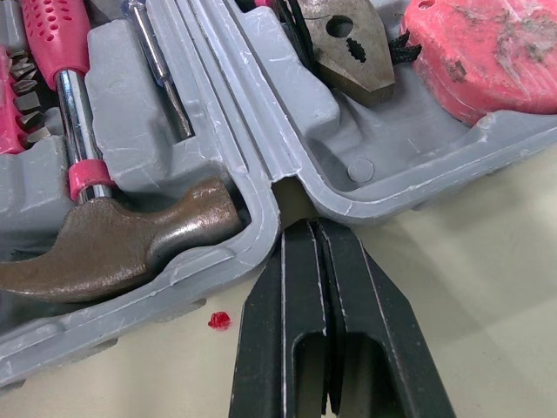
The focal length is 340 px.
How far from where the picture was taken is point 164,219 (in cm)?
9.1

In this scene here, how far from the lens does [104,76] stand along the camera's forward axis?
11.5 cm

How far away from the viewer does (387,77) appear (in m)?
0.102

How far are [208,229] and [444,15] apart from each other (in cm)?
9.6

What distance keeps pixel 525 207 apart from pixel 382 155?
0.043m

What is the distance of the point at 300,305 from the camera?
63mm

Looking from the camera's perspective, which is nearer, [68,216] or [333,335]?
[333,335]

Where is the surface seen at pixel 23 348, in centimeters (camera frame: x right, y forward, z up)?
(-6.0, 8.0, -3.3)

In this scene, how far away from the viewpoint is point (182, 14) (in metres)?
0.119

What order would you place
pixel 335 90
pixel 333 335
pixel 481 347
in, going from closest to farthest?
pixel 333 335 < pixel 481 347 < pixel 335 90

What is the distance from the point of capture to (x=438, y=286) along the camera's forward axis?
92mm

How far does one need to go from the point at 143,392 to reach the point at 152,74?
0.325 feet

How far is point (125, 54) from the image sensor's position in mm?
118

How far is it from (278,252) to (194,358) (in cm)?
3.8

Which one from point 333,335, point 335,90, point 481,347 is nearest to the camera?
point 333,335

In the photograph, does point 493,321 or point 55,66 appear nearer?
point 493,321

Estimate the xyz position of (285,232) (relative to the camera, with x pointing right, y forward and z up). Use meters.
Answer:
(0.001, 0.088, -0.006)

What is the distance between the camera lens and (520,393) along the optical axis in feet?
0.270

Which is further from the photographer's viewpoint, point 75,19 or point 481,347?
point 75,19

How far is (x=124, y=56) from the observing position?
0.385 feet

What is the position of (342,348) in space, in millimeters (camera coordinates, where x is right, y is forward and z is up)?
(11, 61, -25)

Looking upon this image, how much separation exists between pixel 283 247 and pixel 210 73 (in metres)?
0.061

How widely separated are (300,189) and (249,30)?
0.196ft
